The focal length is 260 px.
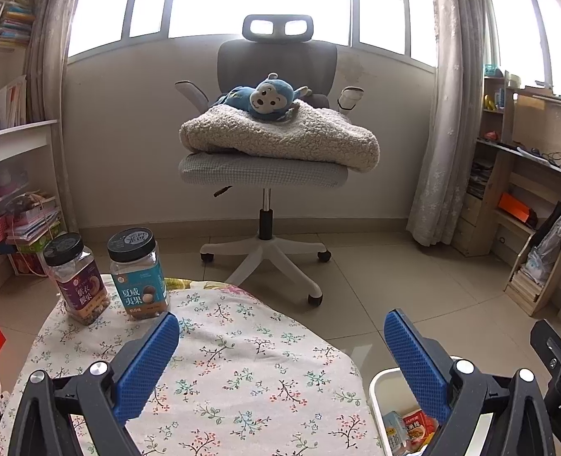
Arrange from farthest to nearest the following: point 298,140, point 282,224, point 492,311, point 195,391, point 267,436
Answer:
point 282,224, point 492,311, point 298,140, point 195,391, point 267,436

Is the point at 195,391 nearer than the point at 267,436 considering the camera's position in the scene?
No

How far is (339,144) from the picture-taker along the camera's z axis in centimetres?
61.2

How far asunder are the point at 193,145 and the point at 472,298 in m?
1.295

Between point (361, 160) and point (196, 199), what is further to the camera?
point (196, 199)

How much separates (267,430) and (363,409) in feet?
0.473

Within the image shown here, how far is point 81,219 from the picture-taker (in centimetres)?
114.1

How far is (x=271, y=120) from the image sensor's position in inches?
27.14

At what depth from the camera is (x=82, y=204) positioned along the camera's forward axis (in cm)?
111.5

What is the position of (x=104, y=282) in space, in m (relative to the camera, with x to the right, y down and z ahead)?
(-0.428, 0.125, 0.502)

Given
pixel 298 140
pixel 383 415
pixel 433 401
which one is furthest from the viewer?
pixel 298 140

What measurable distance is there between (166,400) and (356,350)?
594 millimetres

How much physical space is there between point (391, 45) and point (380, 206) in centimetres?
101.1

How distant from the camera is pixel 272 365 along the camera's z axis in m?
0.369

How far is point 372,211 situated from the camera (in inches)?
58.38

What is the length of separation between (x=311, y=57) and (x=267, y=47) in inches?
7.92

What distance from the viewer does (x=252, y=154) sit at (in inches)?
25.63

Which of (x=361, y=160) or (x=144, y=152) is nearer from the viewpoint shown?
(x=361, y=160)

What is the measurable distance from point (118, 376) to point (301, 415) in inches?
12.55

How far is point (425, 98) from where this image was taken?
4.066 ft

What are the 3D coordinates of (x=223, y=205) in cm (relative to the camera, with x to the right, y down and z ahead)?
(-29.9, -12.0, 131.8)

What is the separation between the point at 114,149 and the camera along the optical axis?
1.060m

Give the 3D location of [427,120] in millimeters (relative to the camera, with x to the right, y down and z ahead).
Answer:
(908, -685, 1296)
